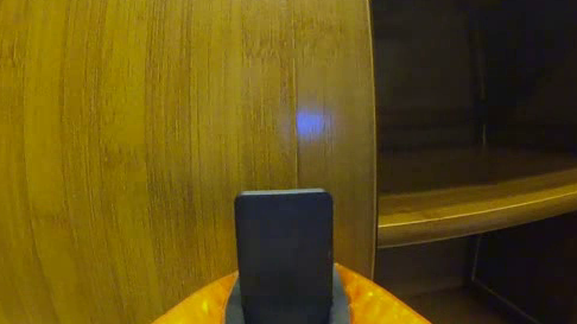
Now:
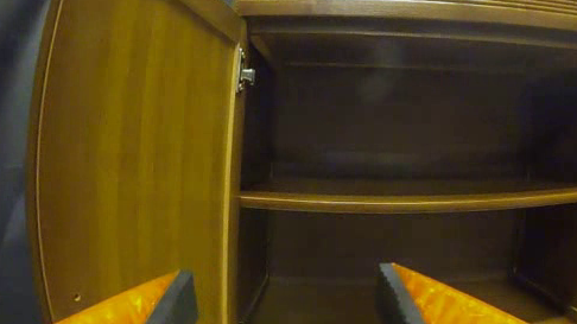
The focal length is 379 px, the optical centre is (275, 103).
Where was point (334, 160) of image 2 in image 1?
hidden
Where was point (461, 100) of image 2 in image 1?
[375, 34]
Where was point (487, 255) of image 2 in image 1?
[433, 259]
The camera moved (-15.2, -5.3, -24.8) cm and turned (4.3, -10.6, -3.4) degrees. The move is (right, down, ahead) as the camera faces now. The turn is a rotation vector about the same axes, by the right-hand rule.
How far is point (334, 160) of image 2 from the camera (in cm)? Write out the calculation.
Same point in image 1: hidden, so can't triangulate
Depth by eye ≈ 74.2 cm
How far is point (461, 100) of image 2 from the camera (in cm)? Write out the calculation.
Same point in image 1: (375, 34)
Lens distortion: too large to triangulate
Depth by eye ≈ 72.8 cm
